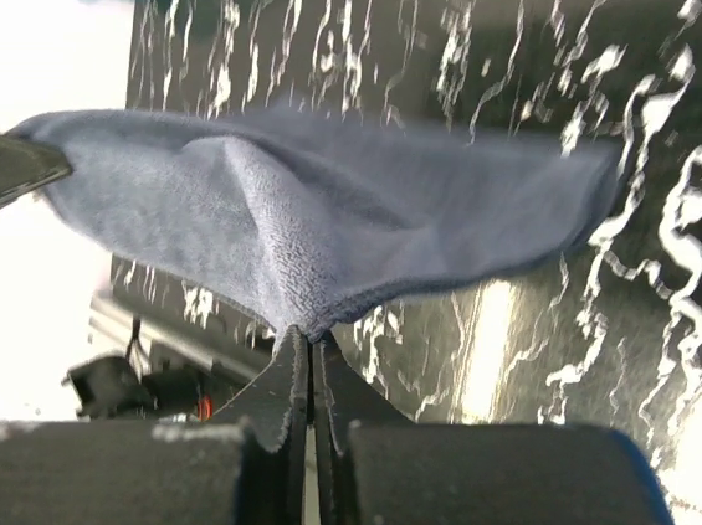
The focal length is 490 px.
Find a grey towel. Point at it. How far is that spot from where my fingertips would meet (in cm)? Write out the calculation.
Where the fingertips would meet: at (311, 339), depth ≈ 14.9 cm
Grey towel: at (327, 246), depth ≈ 18.2 cm
Forward = object depth - fingertip depth = 18.2 - 14.9 = 3.3 cm
Right of the fingertips ≈ 0.6 cm
Down from the fingertips ≈ -3.0 cm
Distance = √(forward² + right² + down²) = √(3.3² + 0.6² + (-3.0)²) = 4.5 cm
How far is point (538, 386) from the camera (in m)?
0.34
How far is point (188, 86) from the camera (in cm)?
62.1
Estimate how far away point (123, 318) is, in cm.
73.6
